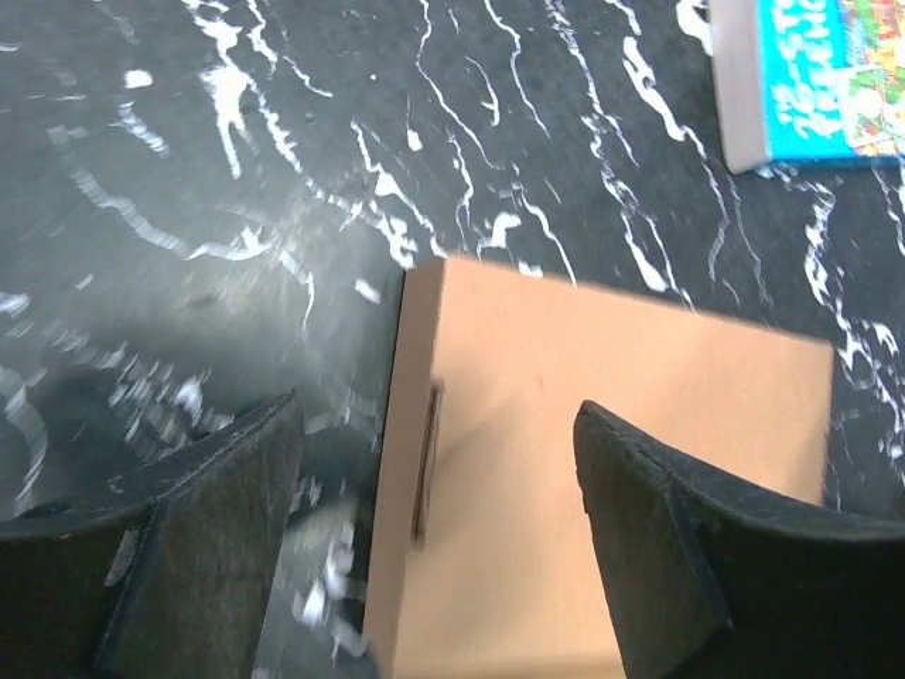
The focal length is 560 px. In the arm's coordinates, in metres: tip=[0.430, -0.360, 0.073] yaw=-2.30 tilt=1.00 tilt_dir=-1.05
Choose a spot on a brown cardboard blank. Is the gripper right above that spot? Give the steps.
Brown cardboard blank: pixel (498, 600)
Where the gripper would land: (371, 404)
Gap right in the picture ≈ 0.033 m
Gap up in the picture ≈ -0.061 m
Picture right, in the arm's axes = (cos(yaw), sin(yaw)) = (cos(-2.30), sin(-2.30)) = (-0.666, -0.746)
Picture up, in the arm's axes = (-sin(yaw), cos(yaw)) = (0.746, -0.666)
Move = gap right × picture right + gap up × picture up = 0.033 × (-0.666, -0.746) + (-0.061) × (0.746, -0.666) = (-0.067, 0.016) m
New position = tip + move = (0.430, -0.360) + (-0.067, 0.016) = (0.363, -0.344) m
Length of the move = √((-0.067)² + 0.016²) = 0.069 m
Lined up (within 0.02 m)? 0.069 ≥ 0.02, so no
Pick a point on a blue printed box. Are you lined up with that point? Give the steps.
Blue printed box: pixel (809, 71)
Where the gripper would land: (371, 404)
Gap right in the picture ≈ 0.209 m
Gap up in the picture ≈ 0.160 m
Picture right, in the arm's axes = (cos(yaw), sin(yaw)) = (cos(-2.30), sin(-2.30)) = (-0.666, -0.746)
Picture up, in the arm's axes = (-sin(yaw), cos(yaw)) = (0.746, -0.666)
Move = gap right × picture right + gap up × picture up = 0.209 × (-0.666, -0.746) + 0.160 × (0.746, -0.666) = (-0.020, -0.262) m
New position = tip + move = (0.430, -0.360) + (-0.020, -0.262) = (0.410, -0.622) m
Length of the move = √((-0.020)² + (-0.262)²) = 0.263 m
Lined up (within 0.02 m)? 0.263 ≥ 0.02, so no
